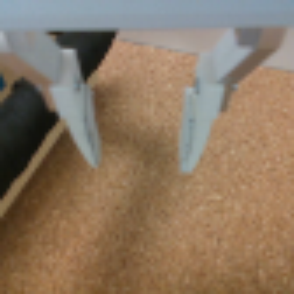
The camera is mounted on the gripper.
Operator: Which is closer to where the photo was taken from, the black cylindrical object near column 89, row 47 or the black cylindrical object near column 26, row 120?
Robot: black cylindrical object near column 26, row 120
